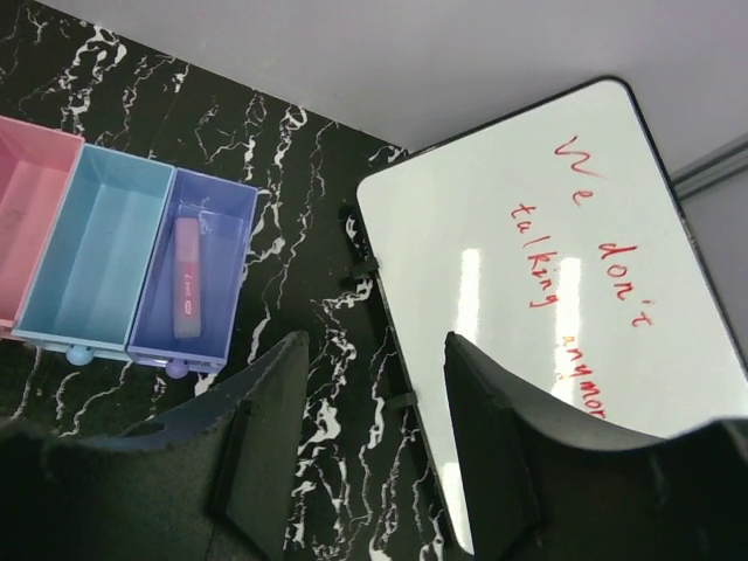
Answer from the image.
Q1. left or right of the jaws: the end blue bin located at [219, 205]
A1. Left.

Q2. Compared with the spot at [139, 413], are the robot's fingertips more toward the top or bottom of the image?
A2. Top.

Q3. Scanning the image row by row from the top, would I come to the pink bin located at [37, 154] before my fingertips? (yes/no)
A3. Yes.

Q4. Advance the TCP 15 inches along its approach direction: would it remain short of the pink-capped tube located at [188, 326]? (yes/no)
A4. No.

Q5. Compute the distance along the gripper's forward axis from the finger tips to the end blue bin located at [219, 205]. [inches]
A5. 11 inches.

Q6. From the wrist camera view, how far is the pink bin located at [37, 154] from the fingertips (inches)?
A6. 17 inches.

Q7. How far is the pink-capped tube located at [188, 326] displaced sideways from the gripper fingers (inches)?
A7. 7 inches left.

